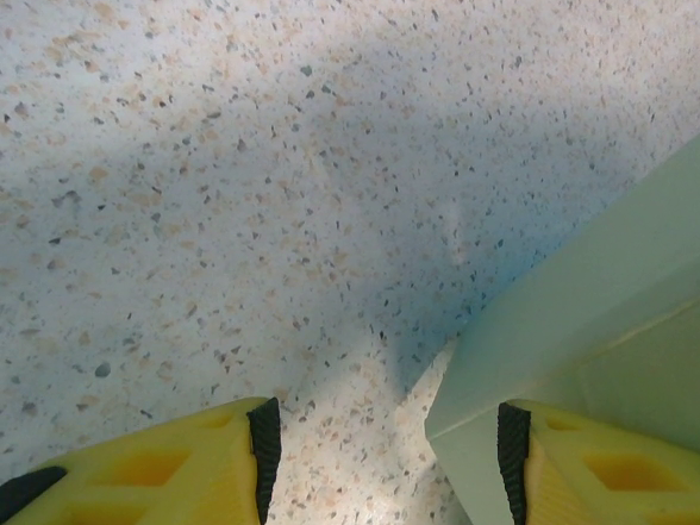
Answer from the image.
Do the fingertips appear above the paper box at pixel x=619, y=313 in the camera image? No.
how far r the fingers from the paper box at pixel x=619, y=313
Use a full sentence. The straight-line distance between the gripper tips and the paper box at pixel x=619, y=313 is 48 mm.
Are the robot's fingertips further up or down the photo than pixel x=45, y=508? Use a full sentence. In the photo, the robot's fingertips appear further up.
